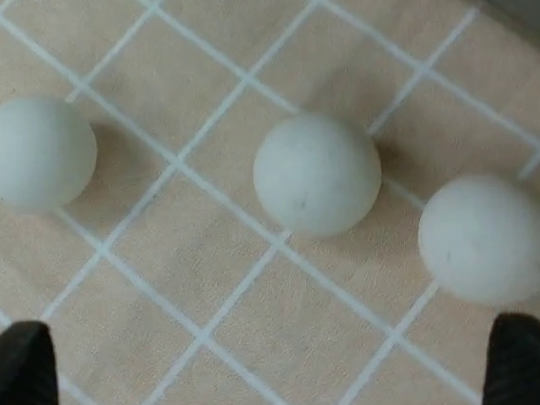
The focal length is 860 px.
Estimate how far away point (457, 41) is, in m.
0.30
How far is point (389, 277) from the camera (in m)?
0.28
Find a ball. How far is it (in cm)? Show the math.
Position in the image: (315, 162)
Edges: (256, 155), (376, 195)
Size in pixels = √((376 - 256)² + (195 - 155)²) = 126 px
Physical size ≈ 3.8 cm
Distance from the camera = focal length · physical size / size in pixels = 860 · 3.8 / 126 = 25.9 cm
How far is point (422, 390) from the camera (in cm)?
26.4
